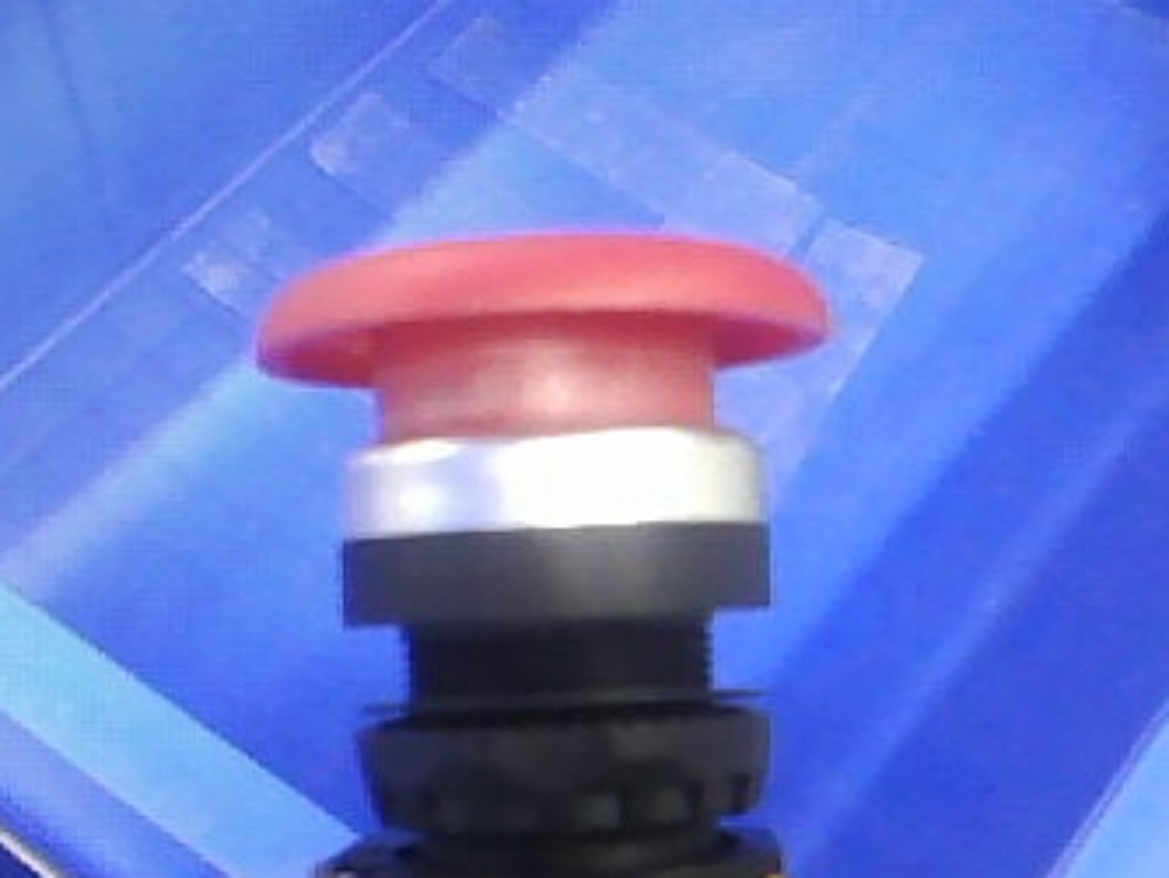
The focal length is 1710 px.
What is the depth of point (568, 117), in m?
0.515
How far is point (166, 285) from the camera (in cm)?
47.9
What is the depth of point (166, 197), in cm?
47.6
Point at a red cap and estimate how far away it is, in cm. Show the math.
Pixel: (509, 334)
Opposite edges: (260, 350), (826, 318)
Size in the image = √((826 − 260)² + (350 − 318)²) = 567 px
Real size ≈ 3.7 cm
Depth = focal length × real size / size in the image = 1710 × 3.7 / 567 = 11.2 cm
